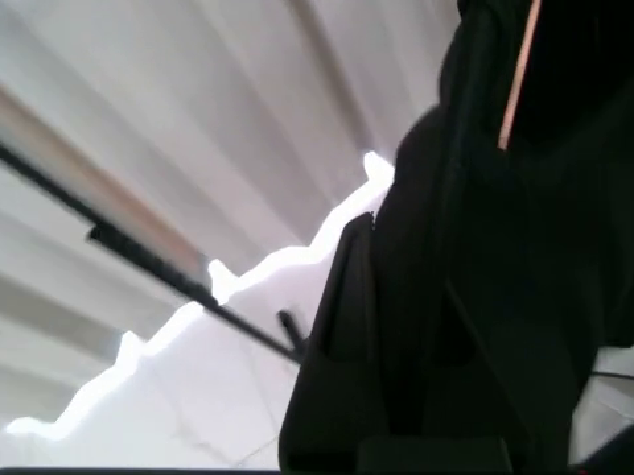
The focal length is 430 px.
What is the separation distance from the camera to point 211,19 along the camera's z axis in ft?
2.91

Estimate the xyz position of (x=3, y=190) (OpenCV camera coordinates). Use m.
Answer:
(-0.667, -0.100, 0.948)

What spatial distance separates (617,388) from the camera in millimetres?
671

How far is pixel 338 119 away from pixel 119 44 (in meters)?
0.56

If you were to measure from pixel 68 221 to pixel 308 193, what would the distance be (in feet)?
2.05

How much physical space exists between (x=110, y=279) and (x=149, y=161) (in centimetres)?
38.2

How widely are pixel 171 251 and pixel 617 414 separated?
3.655 feet

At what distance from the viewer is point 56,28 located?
0.79m

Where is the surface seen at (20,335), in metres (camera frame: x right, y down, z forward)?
(-0.791, 0.264, 1.186)

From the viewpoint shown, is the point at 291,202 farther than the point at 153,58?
Yes

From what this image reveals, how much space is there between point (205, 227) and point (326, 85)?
1.701ft

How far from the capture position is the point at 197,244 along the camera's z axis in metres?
1.29

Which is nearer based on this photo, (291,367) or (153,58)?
(153,58)

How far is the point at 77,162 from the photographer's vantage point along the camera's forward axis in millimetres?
990

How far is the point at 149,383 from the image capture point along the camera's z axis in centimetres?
133.3

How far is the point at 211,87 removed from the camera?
98.1 cm

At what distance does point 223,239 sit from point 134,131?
424 millimetres

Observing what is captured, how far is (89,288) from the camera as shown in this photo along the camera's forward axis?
1.21 m

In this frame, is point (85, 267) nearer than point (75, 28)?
No

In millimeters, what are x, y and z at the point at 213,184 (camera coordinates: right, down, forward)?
(-270, -140, 1151)

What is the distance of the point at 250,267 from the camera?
1.43 meters
